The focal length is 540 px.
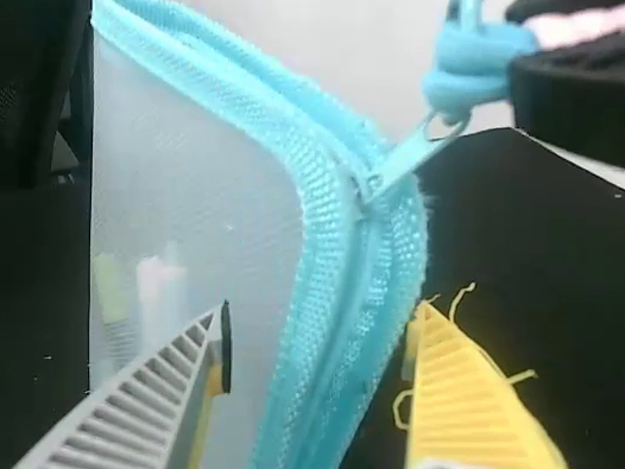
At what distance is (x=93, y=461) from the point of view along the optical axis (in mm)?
83

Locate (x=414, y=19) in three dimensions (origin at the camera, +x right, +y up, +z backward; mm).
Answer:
(118, 251, -642)

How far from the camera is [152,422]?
3.68 inches

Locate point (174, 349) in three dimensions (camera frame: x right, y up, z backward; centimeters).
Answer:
(-2.9, -2.4, -11.2)

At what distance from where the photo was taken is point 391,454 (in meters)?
0.321

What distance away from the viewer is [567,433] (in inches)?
14.12

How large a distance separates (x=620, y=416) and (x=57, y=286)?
1.350 ft

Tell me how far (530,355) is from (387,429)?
14.8cm

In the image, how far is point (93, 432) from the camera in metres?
0.088

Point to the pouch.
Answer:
[183,198]

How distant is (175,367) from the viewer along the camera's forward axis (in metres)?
0.107

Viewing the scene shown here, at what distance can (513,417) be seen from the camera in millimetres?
94

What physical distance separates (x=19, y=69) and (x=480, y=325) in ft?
1.619

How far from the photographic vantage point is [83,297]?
39.9cm

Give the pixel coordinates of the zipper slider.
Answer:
[366,185]

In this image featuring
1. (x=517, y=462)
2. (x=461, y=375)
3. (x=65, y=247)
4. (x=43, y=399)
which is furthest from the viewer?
(x=65, y=247)

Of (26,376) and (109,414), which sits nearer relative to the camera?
(109,414)

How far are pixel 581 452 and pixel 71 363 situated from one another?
1.075 feet

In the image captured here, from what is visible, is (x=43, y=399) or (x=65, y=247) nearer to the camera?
(x=43, y=399)
